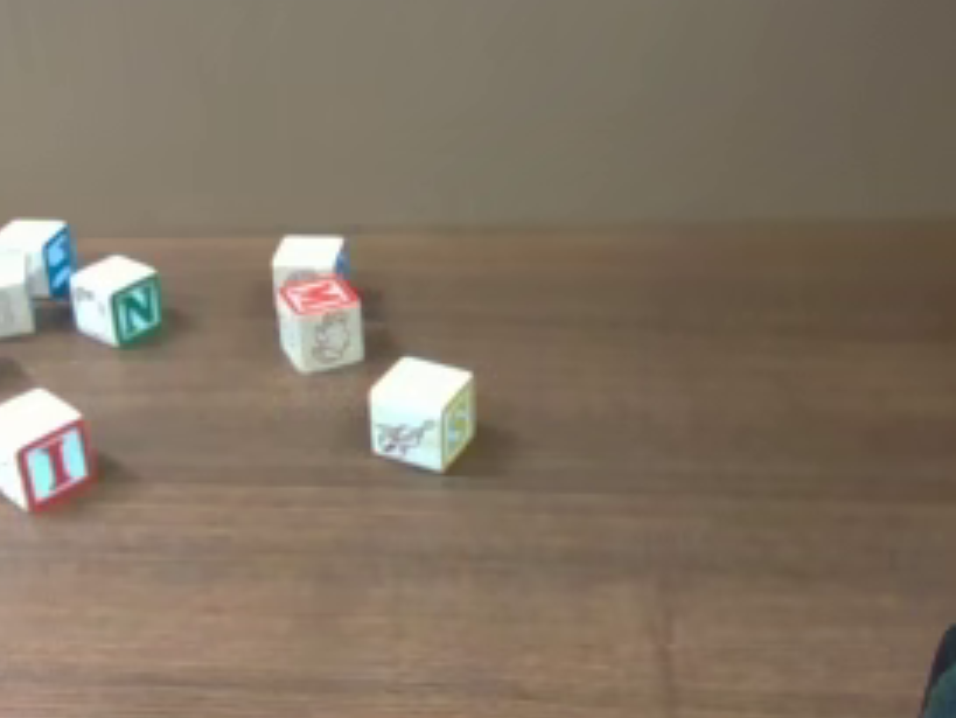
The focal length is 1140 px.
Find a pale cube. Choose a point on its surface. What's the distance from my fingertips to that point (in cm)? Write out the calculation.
Where the fingertips would meet: pixel (371, 681), depth ≈ 9.5 cm
Pale cube: pixel (428, 390), depth ≈ 43.1 cm
Ahead = object depth − fingertip depth = 43.1 − 9.5 = 33.6 cm
Right of the fingertips ≈ 2.1 cm
Down from the fingertips ≈ 1.3 cm
Total distance = √(ahead² + right² + down²) = √(33.6² + 2.1² + 1.3²) = 33.7 cm
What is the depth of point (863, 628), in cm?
35.1
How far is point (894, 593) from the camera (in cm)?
36.5
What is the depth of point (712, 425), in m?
0.455
